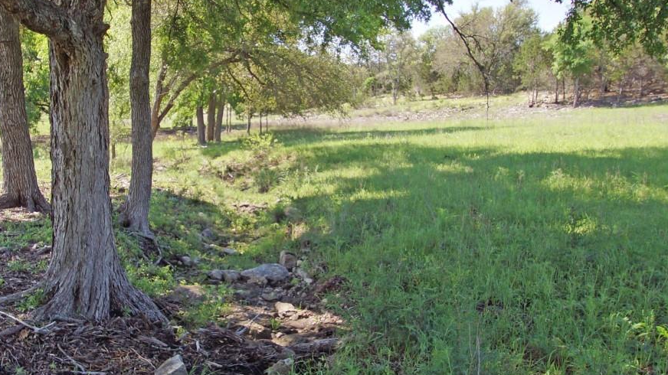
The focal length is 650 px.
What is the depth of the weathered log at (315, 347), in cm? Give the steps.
Edges: (285, 350), (339, 343)
Real span ≈ 38.6 cm
Span in pixels = √((339 − 285)² + (350 − 343)²) = 54 px
Distance = focal length × real span / span in pixels = 650 × 38.6 / 54 = 464.6 cm
